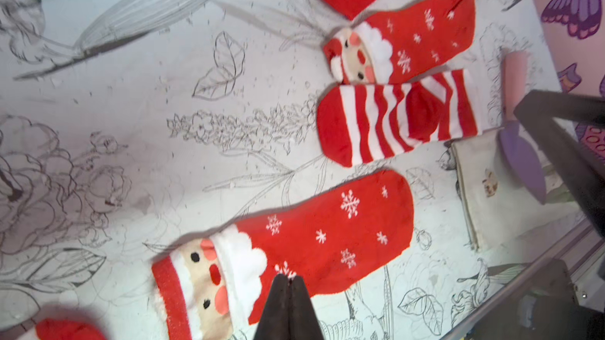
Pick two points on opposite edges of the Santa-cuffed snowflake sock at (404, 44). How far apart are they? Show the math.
Actual span ~ 7.8 cm
Endpoints: (395, 11), (414, 76)
Apparent span = sqrt((414 - 395)**2 + (76 - 11)**2) = 68 px
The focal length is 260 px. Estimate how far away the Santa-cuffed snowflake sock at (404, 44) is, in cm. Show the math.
Distance from the camera = focal length * actual span / apparent span = 260 * 7.8 / 68 = 29.8 cm
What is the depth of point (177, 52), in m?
0.224
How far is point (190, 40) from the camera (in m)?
0.230
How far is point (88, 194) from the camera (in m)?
0.189
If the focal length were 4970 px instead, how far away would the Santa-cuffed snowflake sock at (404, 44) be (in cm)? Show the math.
Distance from the camera = focal length * actual span / apparent span = 4970 * 7.8 / 68 = 570.1 cm
